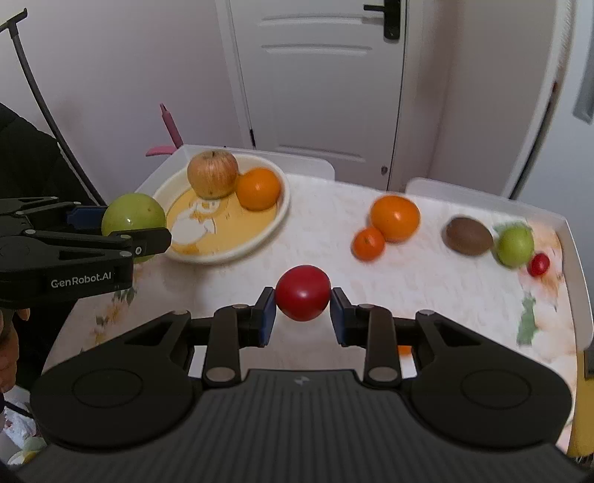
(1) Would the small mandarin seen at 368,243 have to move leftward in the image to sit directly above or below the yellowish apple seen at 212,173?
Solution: yes
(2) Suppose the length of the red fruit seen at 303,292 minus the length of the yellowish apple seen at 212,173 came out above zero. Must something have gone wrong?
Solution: yes
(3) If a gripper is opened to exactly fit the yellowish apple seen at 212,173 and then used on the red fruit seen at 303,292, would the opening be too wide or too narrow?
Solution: too wide
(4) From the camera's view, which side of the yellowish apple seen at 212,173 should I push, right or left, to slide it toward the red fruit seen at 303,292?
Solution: left
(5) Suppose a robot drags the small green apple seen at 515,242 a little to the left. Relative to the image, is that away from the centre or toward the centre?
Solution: toward the centre
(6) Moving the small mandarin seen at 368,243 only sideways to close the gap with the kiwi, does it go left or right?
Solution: right
